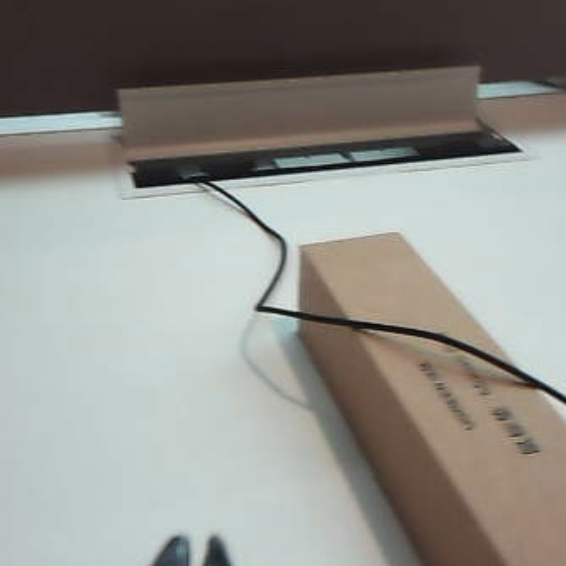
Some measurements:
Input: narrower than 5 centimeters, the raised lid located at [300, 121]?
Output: No.
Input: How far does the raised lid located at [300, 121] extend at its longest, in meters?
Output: About 0.371 meters.
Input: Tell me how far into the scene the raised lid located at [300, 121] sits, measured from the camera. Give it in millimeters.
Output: About 780 millimeters.
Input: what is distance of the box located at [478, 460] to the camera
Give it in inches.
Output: About 12.5 inches.
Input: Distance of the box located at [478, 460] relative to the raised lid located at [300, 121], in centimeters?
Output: About 51.5 centimeters.
